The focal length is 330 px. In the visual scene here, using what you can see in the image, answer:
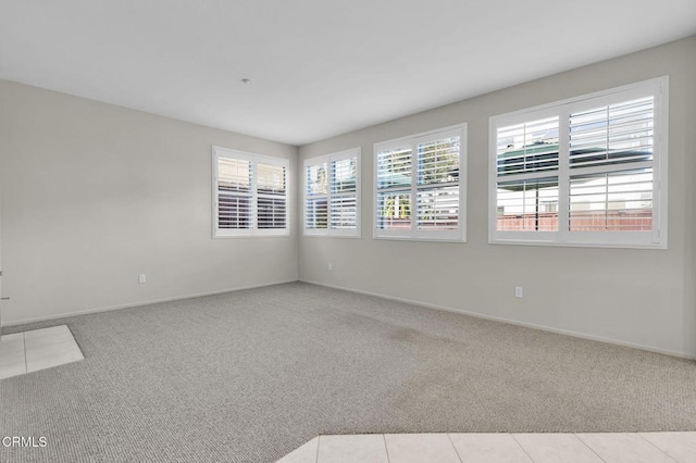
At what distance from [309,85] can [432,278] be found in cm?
297

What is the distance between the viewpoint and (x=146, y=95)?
4.08 m

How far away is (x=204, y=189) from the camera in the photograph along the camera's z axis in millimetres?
5344

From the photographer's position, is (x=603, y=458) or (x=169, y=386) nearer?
(x=603, y=458)

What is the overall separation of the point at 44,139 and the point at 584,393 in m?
5.93

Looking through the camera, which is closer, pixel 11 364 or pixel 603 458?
pixel 603 458

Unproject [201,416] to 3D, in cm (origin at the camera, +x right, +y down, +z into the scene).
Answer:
(-88, 111, 197)

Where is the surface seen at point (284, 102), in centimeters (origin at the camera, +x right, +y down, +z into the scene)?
(-84, -170, 432)

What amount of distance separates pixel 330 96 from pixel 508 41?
80.6 inches

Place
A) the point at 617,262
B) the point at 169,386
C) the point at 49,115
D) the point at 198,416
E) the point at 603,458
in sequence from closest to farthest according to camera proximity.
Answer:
the point at 603,458
the point at 198,416
the point at 169,386
the point at 617,262
the point at 49,115

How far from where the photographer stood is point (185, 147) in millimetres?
5117

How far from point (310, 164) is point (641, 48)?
4.87 m

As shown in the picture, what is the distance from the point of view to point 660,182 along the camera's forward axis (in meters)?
2.94

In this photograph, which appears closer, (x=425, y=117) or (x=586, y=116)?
(x=586, y=116)

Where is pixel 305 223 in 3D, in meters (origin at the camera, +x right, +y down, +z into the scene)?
(-0.86, -0.16, 6.56)

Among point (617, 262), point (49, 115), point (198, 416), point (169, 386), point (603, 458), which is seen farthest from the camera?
point (49, 115)

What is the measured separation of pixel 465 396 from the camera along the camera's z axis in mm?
2213

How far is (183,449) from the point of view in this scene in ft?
5.51

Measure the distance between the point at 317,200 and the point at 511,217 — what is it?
141 inches

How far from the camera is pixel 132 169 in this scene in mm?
4586

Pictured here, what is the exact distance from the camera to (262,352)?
9.78ft

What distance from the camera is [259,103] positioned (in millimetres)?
4352

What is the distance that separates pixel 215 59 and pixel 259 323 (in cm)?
286
